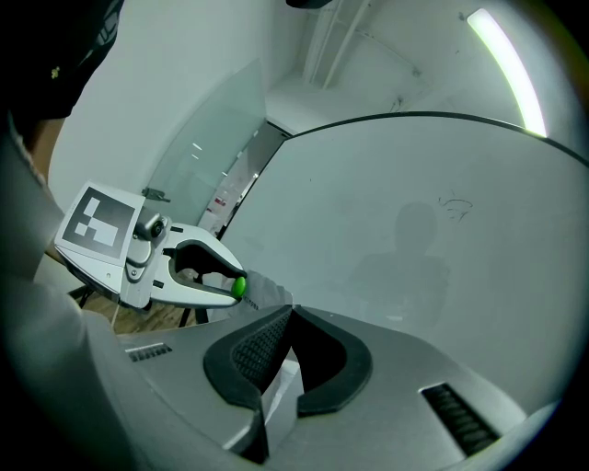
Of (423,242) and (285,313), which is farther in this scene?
(423,242)

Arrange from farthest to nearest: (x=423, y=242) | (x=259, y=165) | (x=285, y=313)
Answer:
(x=259, y=165) → (x=423, y=242) → (x=285, y=313)

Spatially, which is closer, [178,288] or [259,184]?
[178,288]

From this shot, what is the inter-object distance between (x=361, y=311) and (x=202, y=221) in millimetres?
2139

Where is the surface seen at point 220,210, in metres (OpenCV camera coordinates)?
(-1.224, -0.391, 2.107)

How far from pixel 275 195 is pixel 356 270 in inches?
14.19

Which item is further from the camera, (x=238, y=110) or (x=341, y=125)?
(x=238, y=110)

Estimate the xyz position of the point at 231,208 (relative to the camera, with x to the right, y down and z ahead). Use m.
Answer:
(-1.118, -0.452, 2.300)

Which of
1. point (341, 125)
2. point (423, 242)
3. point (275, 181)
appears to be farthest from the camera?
point (275, 181)

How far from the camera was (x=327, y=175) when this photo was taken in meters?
0.33

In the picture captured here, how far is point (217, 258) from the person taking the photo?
0.519 feet

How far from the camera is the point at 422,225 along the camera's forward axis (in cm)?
15.5

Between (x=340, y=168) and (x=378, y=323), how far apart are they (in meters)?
0.32

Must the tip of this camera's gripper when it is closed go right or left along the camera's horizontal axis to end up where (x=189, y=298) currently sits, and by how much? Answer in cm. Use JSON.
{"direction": "left", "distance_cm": 10.0}

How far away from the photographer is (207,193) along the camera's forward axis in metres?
1.36

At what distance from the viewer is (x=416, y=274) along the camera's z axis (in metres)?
0.14

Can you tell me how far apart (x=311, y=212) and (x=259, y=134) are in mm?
1846

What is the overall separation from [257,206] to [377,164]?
42.2 cm

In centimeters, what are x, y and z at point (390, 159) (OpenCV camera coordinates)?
(19.1, -14.9, 22.6)

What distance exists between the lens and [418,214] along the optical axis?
0.16m

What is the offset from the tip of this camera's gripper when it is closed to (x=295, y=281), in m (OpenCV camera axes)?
(0.009, 0.038, 0.153)

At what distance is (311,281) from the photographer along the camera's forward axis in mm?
237

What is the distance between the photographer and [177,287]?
0.11 metres

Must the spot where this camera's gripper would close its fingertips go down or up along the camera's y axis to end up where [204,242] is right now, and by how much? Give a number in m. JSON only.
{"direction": "up", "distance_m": 0.043}

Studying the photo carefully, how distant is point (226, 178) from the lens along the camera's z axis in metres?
1.53

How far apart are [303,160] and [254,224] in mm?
280

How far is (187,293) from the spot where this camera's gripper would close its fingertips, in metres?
0.10
